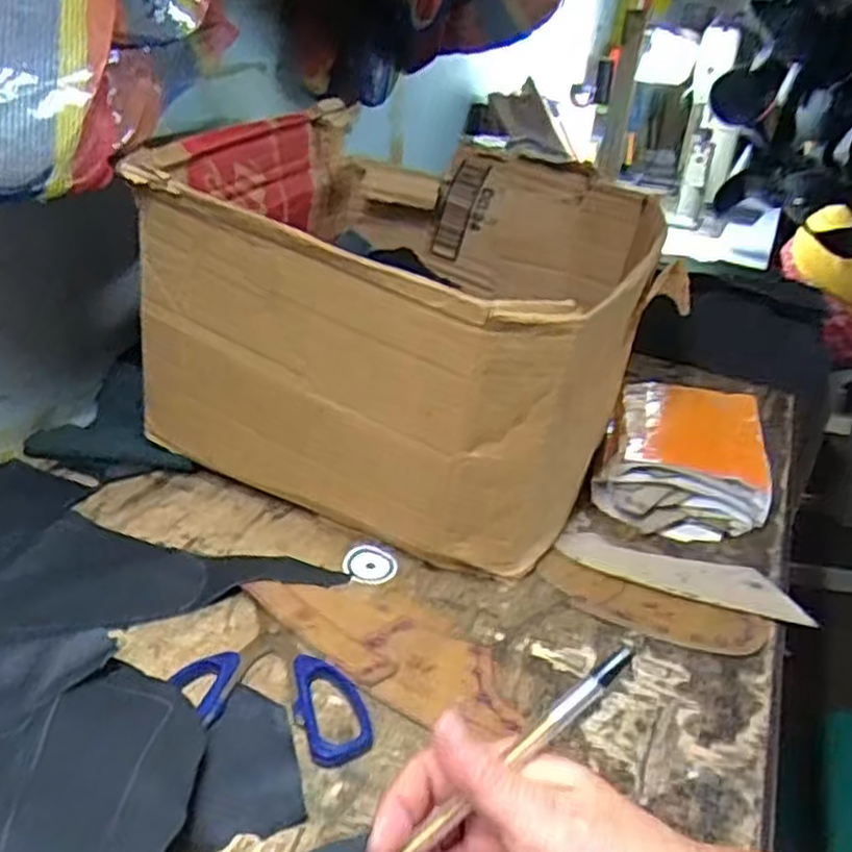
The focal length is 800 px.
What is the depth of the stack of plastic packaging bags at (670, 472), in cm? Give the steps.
Opposite edges: (591, 480), (772, 480)
Actual size ≈ 16.8 cm
Size in pixels = 772 − 591 = 181 px
Distance = focal length × actual size ÷ size in pixels = 800 × 16.8 ÷ 181 = 74.3 cm
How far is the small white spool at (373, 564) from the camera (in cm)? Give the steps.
Opposite edges: (342, 564), (398, 564)
Actual size ≈ 4.2 cm
Size in pixels = 398 − 342 = 56 px
Distance = focal length × actual size ÷ size in pixels = 800 × 4.2 ÷ 56 = 60.0 cm
